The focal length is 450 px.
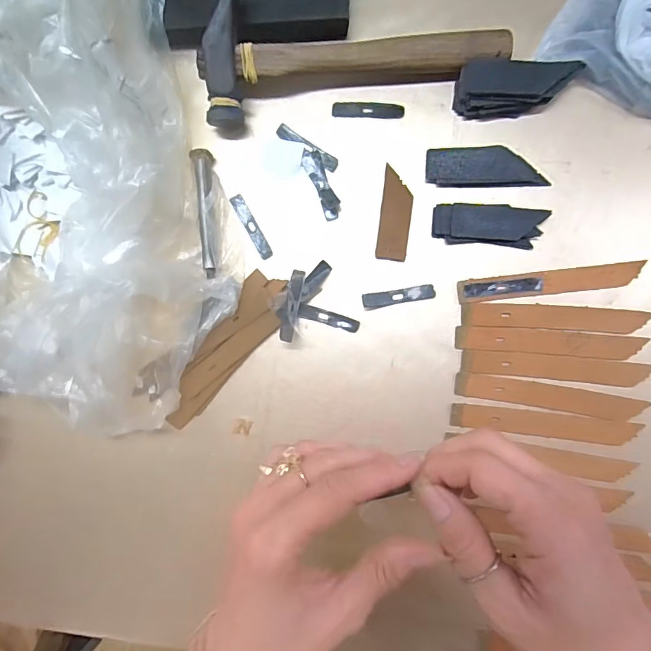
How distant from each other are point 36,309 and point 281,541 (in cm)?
21.0

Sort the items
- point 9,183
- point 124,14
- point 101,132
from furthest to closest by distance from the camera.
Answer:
point 9,183, point 124,14, point 101,132

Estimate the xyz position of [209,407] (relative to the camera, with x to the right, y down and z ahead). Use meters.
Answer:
(-0.087, 0.062, 0.339)

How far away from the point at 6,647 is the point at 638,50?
76.9cm

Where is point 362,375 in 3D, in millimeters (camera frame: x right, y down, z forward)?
(27, 37, 330)

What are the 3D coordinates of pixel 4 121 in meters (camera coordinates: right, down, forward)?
(-0.236, -0.150, 0.328)

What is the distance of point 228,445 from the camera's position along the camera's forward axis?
33.8cm

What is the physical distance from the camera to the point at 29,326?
11.14 inches

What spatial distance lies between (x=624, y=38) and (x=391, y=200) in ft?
0.58

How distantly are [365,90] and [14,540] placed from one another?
1.473ft

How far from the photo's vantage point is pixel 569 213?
0.32 metres

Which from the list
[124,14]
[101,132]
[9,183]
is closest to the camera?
[101,132]

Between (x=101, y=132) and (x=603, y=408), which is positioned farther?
(x=603, y=408)

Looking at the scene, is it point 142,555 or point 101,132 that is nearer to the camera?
point 101,132

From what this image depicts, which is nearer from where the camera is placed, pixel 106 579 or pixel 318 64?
pixel 318 64

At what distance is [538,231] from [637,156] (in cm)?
8.5

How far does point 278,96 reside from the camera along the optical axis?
34.3cm

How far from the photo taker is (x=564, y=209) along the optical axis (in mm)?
317

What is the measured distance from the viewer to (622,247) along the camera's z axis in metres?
0.32

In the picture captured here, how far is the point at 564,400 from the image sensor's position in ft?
1.03

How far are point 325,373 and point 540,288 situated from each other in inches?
6.44

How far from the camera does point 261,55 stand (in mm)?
313

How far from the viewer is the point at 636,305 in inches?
12.28
